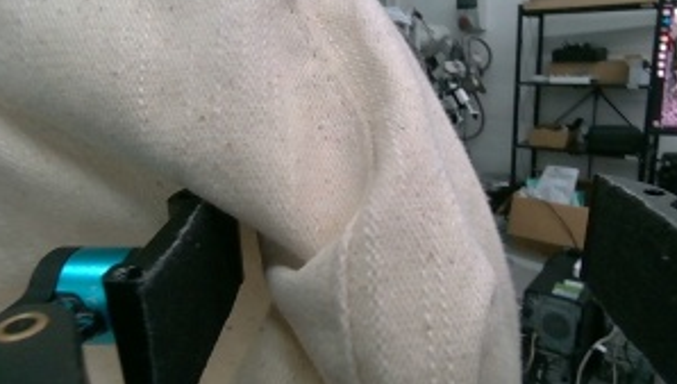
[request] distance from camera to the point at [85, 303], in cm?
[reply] 7.7 cm.
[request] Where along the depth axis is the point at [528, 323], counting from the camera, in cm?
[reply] 145.5 cm.
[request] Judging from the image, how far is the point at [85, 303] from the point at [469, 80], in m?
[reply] 3.132 m.
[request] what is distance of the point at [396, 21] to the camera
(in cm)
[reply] 278.0 cm.
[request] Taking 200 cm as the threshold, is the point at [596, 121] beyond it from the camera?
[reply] Yes.
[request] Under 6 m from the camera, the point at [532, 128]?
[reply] Yes.
